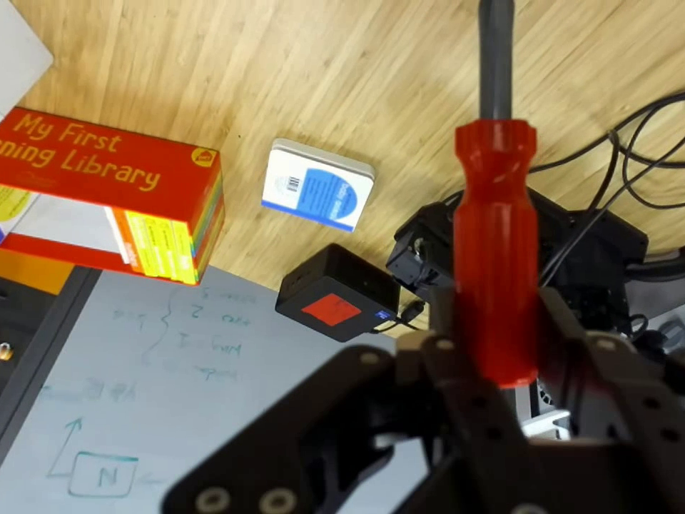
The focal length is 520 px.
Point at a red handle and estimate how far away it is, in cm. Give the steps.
Location: (496, 270)
Edge pixels: (453, 253), (537, 252)
Apparent span = √((537 − 453)² + (253 − 252)²) = 84 px
True span ≈ 2.5 cm
Distance = focal length × true span / apparent span = 520 × 2.5 / 84 = 15.5 cm
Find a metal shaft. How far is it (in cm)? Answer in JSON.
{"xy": [493, 81], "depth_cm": 15.9}
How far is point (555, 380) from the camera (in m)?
0.149
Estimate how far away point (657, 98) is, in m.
0.431
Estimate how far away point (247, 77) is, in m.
0.446
